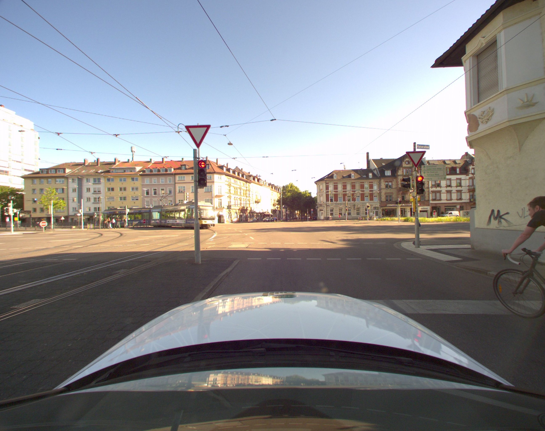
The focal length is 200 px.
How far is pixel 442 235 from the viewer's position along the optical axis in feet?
43.6

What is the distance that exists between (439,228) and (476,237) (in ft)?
43.4

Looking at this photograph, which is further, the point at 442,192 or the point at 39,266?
the point at 442,192

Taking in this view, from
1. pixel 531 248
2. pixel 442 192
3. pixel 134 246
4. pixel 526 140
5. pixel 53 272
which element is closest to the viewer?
pixel 531 248

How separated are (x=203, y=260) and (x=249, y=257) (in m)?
1.60

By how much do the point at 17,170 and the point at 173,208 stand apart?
9745cm

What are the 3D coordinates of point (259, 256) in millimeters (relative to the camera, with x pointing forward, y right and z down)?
(7522, -620, 1517)

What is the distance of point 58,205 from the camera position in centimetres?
4243

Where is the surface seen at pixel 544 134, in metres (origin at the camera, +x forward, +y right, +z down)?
(5.56, 7.32, -2.14)

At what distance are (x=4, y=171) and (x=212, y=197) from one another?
8193 cm

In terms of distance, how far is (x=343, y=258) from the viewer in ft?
23.2

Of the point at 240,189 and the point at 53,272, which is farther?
the point at 240,189

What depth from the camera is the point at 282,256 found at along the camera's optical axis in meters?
7.46

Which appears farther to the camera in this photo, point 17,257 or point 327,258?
point 17,257

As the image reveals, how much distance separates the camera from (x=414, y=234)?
46.2 feet

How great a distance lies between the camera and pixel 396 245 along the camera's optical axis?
382 inches

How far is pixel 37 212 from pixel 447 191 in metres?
117

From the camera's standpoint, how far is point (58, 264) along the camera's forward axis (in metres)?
6.68

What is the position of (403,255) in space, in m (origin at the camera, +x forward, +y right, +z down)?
(7.47, 4.65, 1.49)

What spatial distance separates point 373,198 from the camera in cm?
5729

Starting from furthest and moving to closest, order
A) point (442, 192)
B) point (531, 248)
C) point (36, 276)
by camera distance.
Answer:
point (442, 192) → point (36, 276) → point (531, 248)

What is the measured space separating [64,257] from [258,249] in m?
7.43

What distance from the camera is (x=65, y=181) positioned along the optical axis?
193ft
